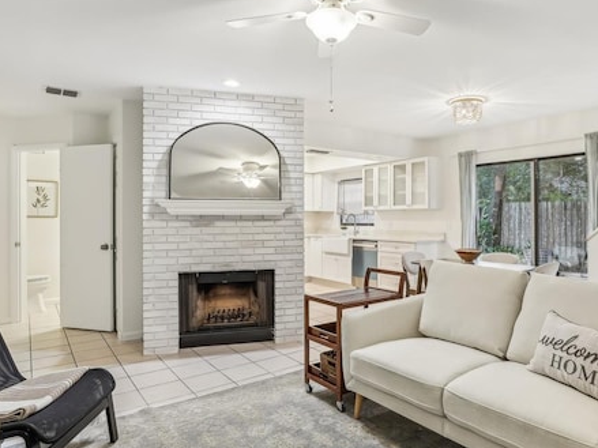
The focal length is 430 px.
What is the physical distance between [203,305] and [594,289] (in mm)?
3364

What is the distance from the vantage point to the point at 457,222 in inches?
240

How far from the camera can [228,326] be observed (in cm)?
436

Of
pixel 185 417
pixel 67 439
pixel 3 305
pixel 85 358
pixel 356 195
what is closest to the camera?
pixel 67 439

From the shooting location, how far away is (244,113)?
14.2ft

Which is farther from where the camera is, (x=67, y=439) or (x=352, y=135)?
(x=352, y=135)

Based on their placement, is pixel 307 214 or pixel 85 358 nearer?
pixel 85 358

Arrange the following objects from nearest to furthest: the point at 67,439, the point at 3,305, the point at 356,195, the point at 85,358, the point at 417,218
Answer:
the point at 67,439 → the point at 85,358 → the point at 3,305 → the point at 417,218 → the point at 356,195

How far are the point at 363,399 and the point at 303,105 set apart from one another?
2938 mm

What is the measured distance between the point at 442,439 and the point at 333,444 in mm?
609

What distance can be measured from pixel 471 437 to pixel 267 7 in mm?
2493

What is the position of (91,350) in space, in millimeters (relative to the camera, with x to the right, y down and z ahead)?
(-1927, 1192, 4277)

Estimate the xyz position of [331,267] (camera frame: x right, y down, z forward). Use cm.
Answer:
(61, 79, 786)

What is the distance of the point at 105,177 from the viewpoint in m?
4.94

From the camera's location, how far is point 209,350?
13.6ft

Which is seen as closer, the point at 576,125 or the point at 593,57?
the point at 593,57

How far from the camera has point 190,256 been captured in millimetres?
4216

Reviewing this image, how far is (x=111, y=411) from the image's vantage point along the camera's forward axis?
8.16ft

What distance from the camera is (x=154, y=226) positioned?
4.13 m

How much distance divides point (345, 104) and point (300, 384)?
2.89 m

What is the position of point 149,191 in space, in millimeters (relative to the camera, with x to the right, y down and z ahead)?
(-1350, -297, 4106)

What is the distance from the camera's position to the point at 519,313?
7.62ft

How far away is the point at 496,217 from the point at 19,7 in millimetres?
5417
